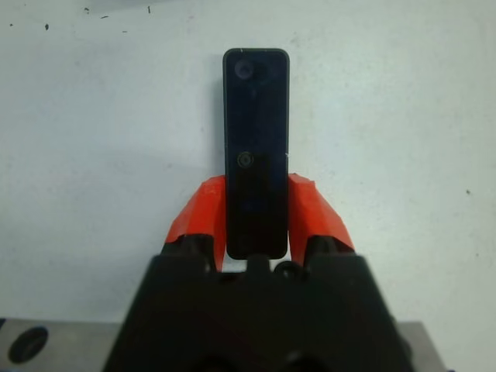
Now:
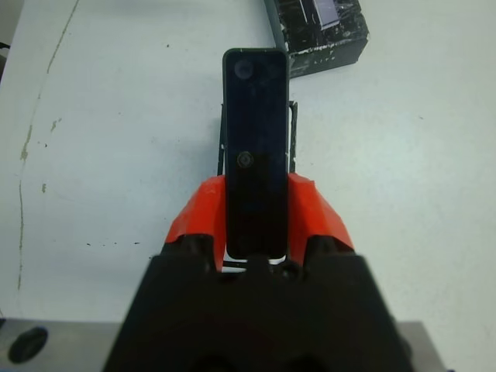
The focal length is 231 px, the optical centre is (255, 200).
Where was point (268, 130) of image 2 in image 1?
moved
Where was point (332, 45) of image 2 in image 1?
out of view
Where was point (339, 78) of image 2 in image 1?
out of view
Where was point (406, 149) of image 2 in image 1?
out of view
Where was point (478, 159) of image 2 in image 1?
out of view
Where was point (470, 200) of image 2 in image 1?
out of view
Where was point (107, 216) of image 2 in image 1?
out of view
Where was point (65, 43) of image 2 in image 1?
out of view
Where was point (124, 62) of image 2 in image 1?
out of view
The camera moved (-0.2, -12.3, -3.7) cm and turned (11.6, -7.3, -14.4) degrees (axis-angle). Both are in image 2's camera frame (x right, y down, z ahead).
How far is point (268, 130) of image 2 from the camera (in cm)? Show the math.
Same point in image 1: it moved, so can't triangulate
Depth by eye: about 10.7 cm
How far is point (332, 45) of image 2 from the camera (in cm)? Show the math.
Same point in image 1: out of view, so can't triangulate
Depth by eye: about 14.7 cm
